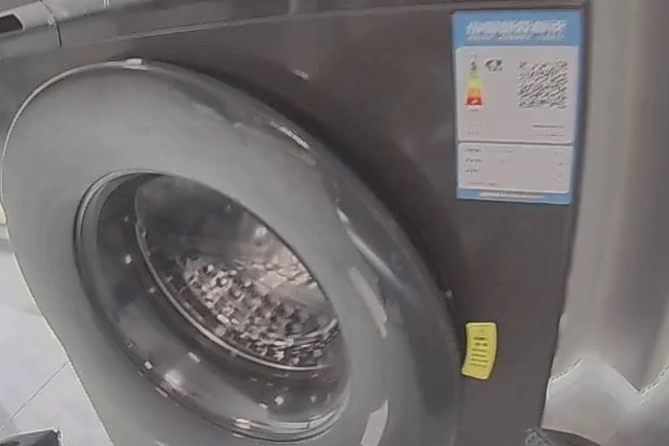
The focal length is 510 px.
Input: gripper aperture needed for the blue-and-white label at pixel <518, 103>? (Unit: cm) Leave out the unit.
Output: 6.7
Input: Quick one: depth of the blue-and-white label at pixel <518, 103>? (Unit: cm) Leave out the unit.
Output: 25.8
